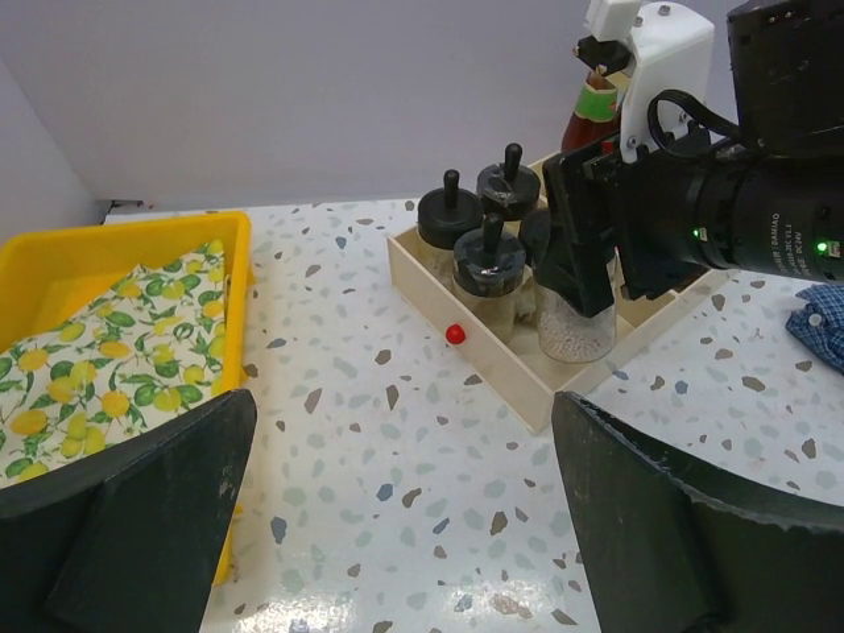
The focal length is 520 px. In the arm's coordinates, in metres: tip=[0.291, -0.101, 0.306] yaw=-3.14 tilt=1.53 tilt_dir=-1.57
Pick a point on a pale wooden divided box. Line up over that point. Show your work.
Pale wooden divided box: at (517, 369)
Where the gripper would land: (420, 609)
Error right in the image ≈ 0.080 m
Error up in the image ≈ 0.164 m
Image right, in the arm's axes = (cos(yaw), sin(yaw)) = (cos(-3.14), sin(-3.14)) = (-1.000, -0.002)
Image up, in the arm's axes = (-sin(yaw), cos(yaw)) = (0.002, -1.000)
Move = error right × image right + error up × image up = 0.080 × (-1.000, -0.002) + 0.164 × (0.002, -1.000) = (-0.080, -0.164) m
Goal = tip + move = (0.291, -0.101) + (-0.080, -0.164) = (0.211, -0.265) m
Distance to move = √((-0.080)² + (-0.164)²) = 0.182 m
Lined up already (within 0.02 m)? 0.182 ≥ 0.02, so no
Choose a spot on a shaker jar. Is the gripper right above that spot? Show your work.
Shaker jar: at (488, 253)
Where the gripper would land: (420, 609)
Error right in the image ≈ 0.058 m
Error up in the image ≈ 0.245 m
Image right, in the arm's axes = (cos(yaw), sin(yaw)) = (cos(-3.14), sin(-3.14)) = (-1.000, -0.002)
Image up, in the arm's axes = (-sin(yaw), cos(yaw)) = (0.002, -1.000)
Move = error right × image right + error up × image up = 0.058 × (-1.000, -0.002) + 0.245 × (0.002, -1.000) = (-0.058, -0.245) m
Goal = tip + move = (0.291, -0.101) + (-0.058, -0.245) = (0.233, -0.346) m
Distance to move = √((-0.058)² + (-0.245)²) = 0.252 m
Lined up (within 0.02 m)? 0.252 ≥ 0.02, so no
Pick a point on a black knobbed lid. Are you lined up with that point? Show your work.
Black knobbed lid: at (450, 210)
Where the gripper would land: (420, 609)
Error right in the image ≈ 0.027 m
Error up in the image ≈ 0.301 m
Image right, in the arm's axes = (cos(yaw), sin(yaw)) = (cos(-3.14), sin(-3.14)) = (-1.000, -0.002)
Image up, in the arm's axes = (-sin(yaw), cos(yaw)) = (0.002, -1.000)
Move = error right × image right + error up × image up = 0.027 × (-1.000, -0.002) + 0.301 × (0.002, -1.000) = (-0.026, -0.301) m
Goal = tip + move = (0.291, -0.101) + (-0.026, -0.301) = (0.265, -0.402) m
Distance to move = √((-0.026)² + (-0.301)²) = 0.302 m
Lined up (within 0.02 m)? 0.302 ≥ 0.02, so no
